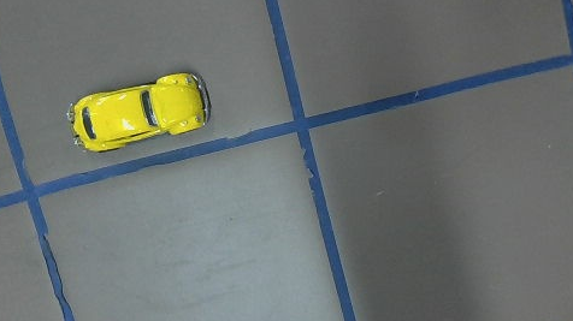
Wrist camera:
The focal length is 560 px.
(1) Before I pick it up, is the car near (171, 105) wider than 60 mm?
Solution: nope
